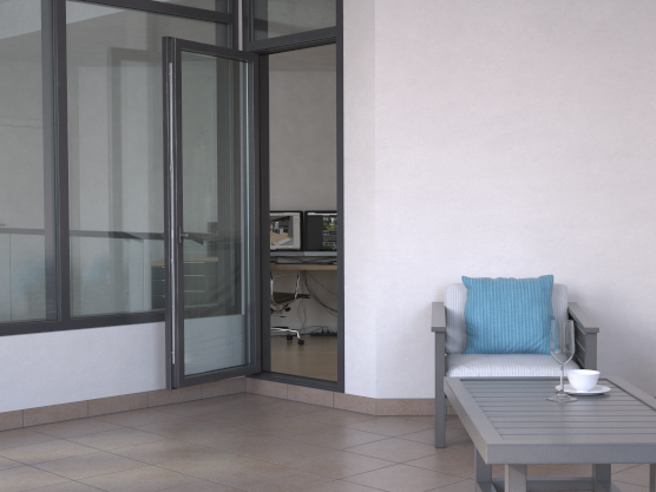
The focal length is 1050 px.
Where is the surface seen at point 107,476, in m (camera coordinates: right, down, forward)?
(-0.96, 1.01, 4.58)

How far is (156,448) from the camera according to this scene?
16.8 feet

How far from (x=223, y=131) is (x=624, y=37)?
2.40 metres

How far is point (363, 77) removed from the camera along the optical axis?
5908 mm

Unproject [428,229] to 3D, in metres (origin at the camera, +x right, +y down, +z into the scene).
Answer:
(0.57, -0.09, 5.87)

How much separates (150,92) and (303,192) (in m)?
4.54

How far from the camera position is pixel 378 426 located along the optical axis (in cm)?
561

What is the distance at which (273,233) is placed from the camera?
10.6 metres

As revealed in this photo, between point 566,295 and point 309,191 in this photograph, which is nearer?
point 566,295

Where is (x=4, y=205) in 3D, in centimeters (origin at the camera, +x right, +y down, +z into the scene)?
(-173, -21, 562)

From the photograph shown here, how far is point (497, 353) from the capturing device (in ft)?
17.6

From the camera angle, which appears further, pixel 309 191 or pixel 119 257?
pixel 309 191

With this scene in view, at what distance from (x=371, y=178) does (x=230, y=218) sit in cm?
103

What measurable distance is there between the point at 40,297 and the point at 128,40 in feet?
5.19

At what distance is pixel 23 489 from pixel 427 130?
2.88 meters

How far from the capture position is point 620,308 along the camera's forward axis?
5.86m

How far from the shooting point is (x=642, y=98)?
5826 millimetres

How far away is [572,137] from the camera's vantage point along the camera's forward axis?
5.84 metres

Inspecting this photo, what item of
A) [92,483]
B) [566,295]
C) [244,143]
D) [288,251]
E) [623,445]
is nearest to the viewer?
[623,445]

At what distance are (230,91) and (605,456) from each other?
4.01m

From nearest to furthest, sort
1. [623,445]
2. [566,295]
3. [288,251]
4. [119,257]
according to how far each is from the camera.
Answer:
[623,445] < [566,295] < [119,257] < [288,251]

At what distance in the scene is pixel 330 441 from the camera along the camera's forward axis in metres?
5.24

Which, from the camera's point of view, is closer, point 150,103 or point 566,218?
point 566,218
